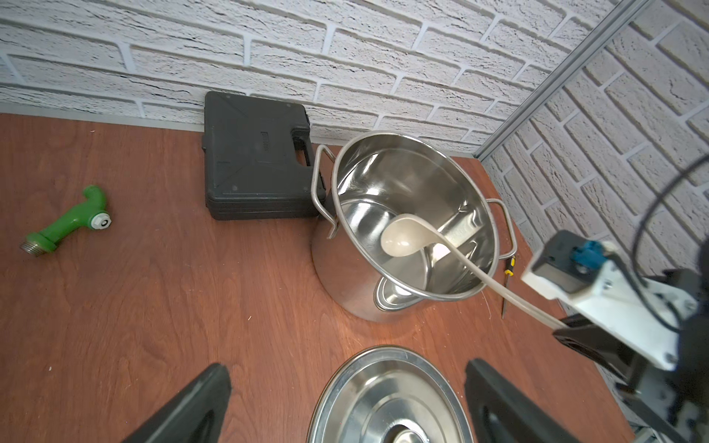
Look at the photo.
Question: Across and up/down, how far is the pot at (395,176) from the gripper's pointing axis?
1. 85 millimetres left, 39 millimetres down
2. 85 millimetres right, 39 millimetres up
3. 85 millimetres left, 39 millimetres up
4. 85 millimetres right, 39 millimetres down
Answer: 4. 85 millimetres right, 39 millimetres down

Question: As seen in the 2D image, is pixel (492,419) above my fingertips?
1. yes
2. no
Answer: 2. no

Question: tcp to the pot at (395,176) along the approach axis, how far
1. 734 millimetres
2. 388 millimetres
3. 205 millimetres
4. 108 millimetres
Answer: 2. 388 millimetres

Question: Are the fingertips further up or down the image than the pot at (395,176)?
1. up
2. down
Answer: 2. down

